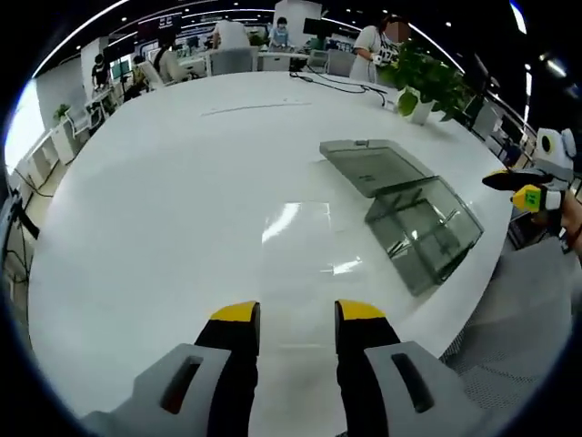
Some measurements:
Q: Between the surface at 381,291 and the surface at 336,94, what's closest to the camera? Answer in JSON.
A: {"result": "surface at 381,291"}
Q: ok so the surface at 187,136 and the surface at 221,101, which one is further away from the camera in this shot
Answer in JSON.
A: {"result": "surface at 221,101"}
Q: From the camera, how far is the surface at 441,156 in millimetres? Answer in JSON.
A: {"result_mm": 411}
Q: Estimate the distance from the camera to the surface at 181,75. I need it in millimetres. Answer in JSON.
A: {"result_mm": 1202}
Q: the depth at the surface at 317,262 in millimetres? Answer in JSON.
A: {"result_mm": 178}
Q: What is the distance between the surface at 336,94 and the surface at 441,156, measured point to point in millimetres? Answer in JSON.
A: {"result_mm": 422}
